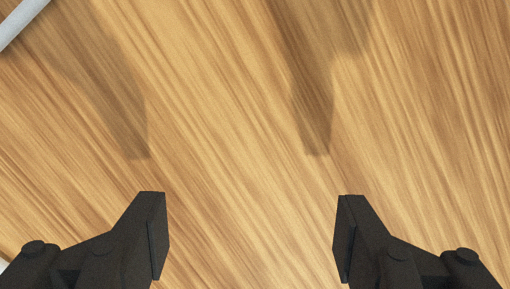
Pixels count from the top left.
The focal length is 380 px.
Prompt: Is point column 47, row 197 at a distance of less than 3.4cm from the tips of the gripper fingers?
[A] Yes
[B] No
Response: [B]

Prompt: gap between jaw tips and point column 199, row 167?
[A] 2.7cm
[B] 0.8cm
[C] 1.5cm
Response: [A]

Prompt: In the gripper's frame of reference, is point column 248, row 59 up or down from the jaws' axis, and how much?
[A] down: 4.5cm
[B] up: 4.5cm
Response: [B]

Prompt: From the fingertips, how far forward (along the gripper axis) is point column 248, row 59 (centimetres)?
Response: 1.8cm

